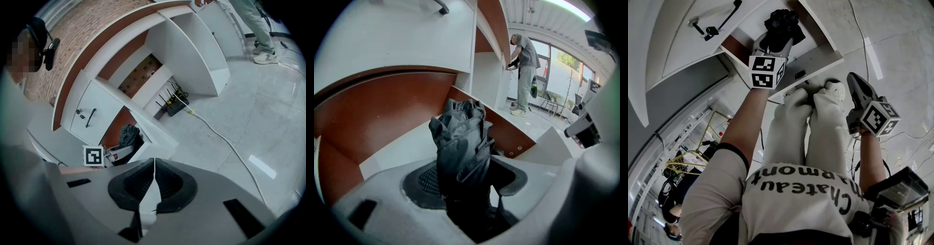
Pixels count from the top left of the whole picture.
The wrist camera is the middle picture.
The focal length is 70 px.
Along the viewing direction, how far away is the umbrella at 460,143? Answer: 7.8 centimeters
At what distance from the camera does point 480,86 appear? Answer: 64.2 centimeters
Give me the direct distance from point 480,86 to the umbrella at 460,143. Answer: 68.5 centimeters
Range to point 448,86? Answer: 17.8 centimeters
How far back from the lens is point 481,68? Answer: 56.2 centimeters
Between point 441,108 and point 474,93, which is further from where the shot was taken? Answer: point 474,93
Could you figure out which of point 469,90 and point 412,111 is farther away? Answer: point 469,90
